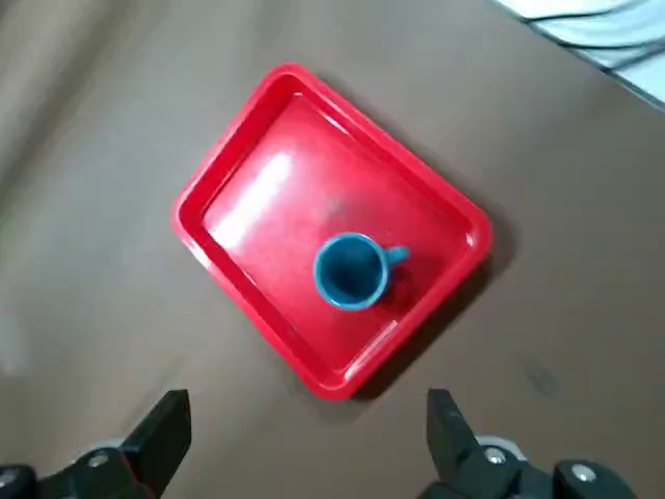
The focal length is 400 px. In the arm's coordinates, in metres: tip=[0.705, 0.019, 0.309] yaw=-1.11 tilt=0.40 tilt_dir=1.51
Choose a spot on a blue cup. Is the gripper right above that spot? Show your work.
Blue cup: at (351, 265)
Going straight down, the gripper lands at: (417, 323)
Error right in the picture ≈ -0.075 m
Error up in the picture ≈ 0.061 m
Picture right, in the arm's axes = (cos(yaw), sin(yaw)) = (cos(-1.11), sin(-1.11)) = (0.445, -0.896)
Picture up, in the arm's axes = (-sin(yaw), cos(yaw)) = (0.896, 0.445)
Move = error right × picture right + error up × picture up = -0.075 × (0.445, -0.896) + 0.061 × (0.896, 0.445) = (0.021, 0.094) m
Goal = tip + move = (0.705, 0.019) + (0.021, 0.094) = (0.726, 0.113) m
Distance to move = √(0.021² + 0.094²) = 0.096 m
Lined up (within 0.02 m)? 0.096 ≥ 0.02, so no
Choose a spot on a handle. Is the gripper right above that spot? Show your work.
Handle: at (398, 254)
Going straight down, the gripper lands at: (417, 323)
Error right in the picture ≈ -0.014 m
Error up in the picture ≈ 0.069 m
Picture right, in the arm's axes = (cos(yaw), sin(yaw)) = (cos(-1.11), sin(-1.11)) = (0.445, -0.896)
Picture up, in the arm's axes = (-sin(yaw), cos(yaw)) = (0.896, 0.445)
Move = error right × picture right + error up × picture up = -0.014 × (0.445, -0.896) + 0.069 × (0.896, 0.445) = (0.056, 0.043) m
Goal = tip + move = (0.705, 0.019) + (0.056, 0.043) = (0.761, 0.062) m
Distance to move = √(0.056² + 0.043²) = 0.071 m
Lined up (within 0.02 m)? 0.071 ≥ 0.02, so no
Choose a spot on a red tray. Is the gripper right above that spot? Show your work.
Red tray: at (301, 171)
Going straight down, the gripper lands at: (417, 323)
Error right in the picture ≈ -0.141 m
Error up in the picture ≈ 0.179 m
Picture right, in the arm's axes = (cos(yaw), sin(yaw)) = (cos(-1.11), sin(-1.11)) = (0.445, -0.896)
Picture up, in the arm's axes = (-sin(yaw), cos(yaw)) = (0.896, 0.445)
Move = error right × picture right + error up × picture up = -0.141 × (0.445, -0.896) + 0.179 × (0.896, 0.445) = (0.098, 0.206) m
Goal = tip + move = (0.705, 0.019) + (0.098, 0.206) = (0.803, 0.225) m
Distance to move = √(0.098² + 0.206²) = 0.228 m
Lined up (within 0.02 m)? 0.228 ≥ 0.02, so no
